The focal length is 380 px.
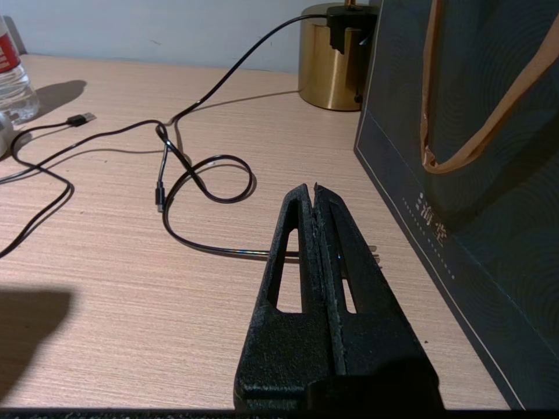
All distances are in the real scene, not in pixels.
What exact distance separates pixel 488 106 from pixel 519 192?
51 mm

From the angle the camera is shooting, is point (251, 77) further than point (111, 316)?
Yes

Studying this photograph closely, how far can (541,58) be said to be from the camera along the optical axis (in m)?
0.142

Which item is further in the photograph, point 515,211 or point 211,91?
point 211,91

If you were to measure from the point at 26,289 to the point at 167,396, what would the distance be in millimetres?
147

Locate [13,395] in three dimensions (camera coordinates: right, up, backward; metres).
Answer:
(-0.163, -0.114, -0.229)

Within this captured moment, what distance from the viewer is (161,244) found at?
0.324m

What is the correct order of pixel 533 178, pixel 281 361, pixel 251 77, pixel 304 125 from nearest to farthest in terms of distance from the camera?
pixel 281 361 → pixel 533 178 → pixel 304 125 → pixel 251 77

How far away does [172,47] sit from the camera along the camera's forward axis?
24.00 inches

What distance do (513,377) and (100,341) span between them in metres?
0.266

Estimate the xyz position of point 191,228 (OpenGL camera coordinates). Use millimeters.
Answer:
(-80, -17, -340)

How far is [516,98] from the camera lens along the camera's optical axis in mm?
158

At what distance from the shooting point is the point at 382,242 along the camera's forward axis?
1.107ft

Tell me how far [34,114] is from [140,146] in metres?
0.168

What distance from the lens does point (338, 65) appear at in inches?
18.64

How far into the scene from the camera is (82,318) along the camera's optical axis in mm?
269

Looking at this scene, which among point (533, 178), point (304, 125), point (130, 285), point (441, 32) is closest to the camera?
point (533, 178)

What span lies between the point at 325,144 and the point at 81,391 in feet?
1.114

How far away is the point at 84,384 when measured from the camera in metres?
0.234

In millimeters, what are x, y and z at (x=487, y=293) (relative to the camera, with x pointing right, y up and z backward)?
(133, -54, -241)

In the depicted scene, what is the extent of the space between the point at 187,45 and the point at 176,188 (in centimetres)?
33.4

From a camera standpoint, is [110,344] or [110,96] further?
[110,96]

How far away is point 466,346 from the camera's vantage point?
26.3 centimetres
